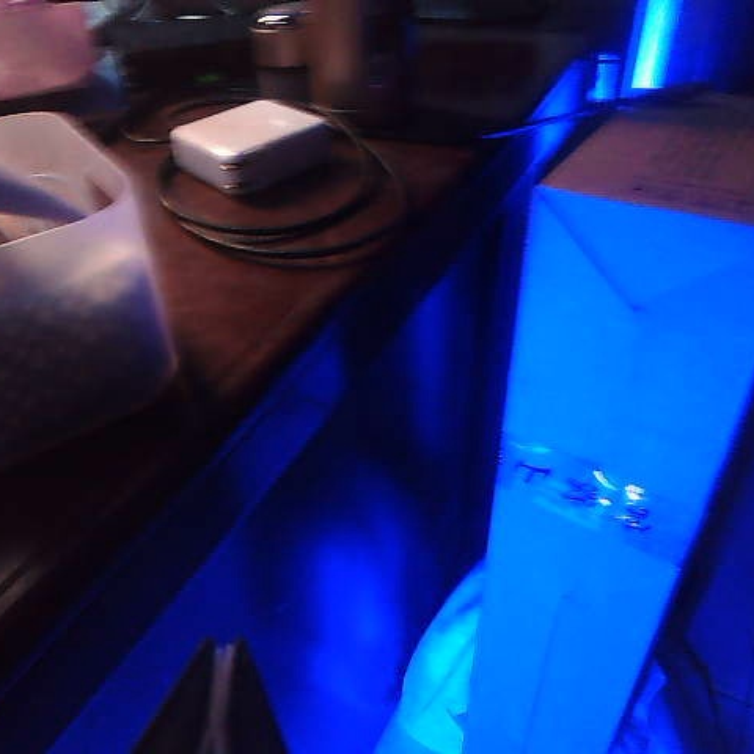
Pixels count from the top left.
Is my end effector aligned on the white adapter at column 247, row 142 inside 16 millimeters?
No.
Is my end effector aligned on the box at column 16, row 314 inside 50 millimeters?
No.
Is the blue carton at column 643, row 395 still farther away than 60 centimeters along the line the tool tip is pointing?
No.
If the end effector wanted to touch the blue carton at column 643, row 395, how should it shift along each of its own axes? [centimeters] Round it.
18 centimeters right, 12 centimeters down and 25 centimeters forward.
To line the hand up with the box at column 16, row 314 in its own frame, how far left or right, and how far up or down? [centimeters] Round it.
9 centimeters left and 3 centimeters down.
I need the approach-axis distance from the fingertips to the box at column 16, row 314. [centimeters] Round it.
About 16 centimeters.
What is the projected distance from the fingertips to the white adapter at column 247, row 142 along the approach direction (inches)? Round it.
About 16 inches.
